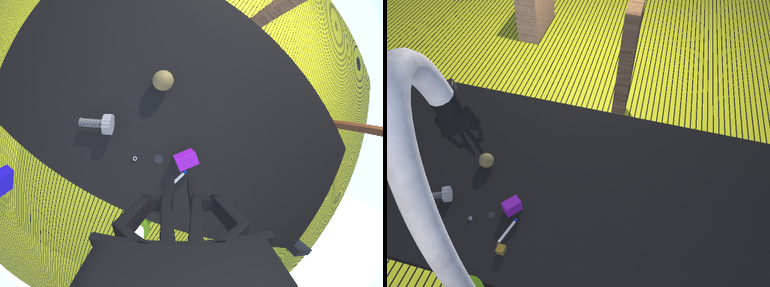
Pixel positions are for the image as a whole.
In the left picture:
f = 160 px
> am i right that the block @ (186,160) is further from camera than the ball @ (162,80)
yes
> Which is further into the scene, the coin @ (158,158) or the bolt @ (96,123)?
The coin, it's more distant.
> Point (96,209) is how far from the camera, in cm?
Depth: 116.0 cm.
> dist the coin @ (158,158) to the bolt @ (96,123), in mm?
Best guess: 175 mm.
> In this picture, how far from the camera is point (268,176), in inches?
Roughly 19.6 in from the viewpoint.
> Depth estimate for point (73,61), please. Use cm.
Estimated at 28.7 cm.
